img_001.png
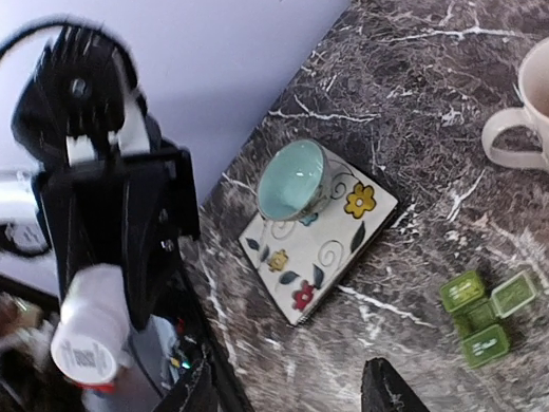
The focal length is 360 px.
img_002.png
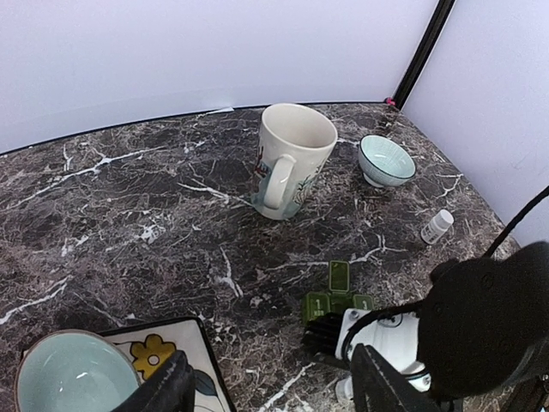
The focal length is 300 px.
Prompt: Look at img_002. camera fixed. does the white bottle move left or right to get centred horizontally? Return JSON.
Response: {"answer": "left"}

